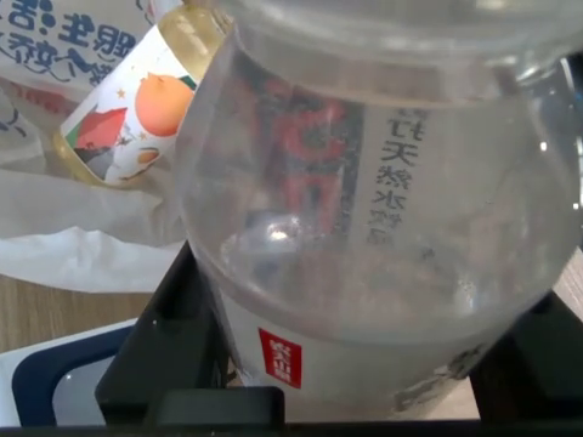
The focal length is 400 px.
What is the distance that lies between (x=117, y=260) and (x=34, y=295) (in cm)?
6.4

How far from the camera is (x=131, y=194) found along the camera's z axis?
12.54 inches

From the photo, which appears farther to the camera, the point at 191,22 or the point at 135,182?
the point at 135,182

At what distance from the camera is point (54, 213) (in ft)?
0.86

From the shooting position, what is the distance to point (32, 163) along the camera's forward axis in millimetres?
269

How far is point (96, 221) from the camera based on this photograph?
11.23 inches

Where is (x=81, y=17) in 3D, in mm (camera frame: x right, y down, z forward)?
(-163, -157, 308)

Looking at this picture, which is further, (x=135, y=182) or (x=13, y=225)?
(x=135, y=182)

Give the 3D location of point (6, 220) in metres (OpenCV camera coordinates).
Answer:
(-0.167, 0.001, 0.233)

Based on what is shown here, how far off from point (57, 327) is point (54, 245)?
2.89 inches

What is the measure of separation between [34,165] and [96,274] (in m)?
0.12

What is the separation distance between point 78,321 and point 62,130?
140mm

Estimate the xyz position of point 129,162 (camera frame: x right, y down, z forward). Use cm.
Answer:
(-11.9, -4.2, 29.3)

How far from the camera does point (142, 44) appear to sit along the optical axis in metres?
0.25

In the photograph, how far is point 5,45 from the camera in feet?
0.90

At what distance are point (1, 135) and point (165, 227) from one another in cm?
12.8

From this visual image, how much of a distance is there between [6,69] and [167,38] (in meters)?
0.12

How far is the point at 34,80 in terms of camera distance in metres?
0.29

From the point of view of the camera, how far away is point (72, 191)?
27.9cm

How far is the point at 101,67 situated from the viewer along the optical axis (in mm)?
332
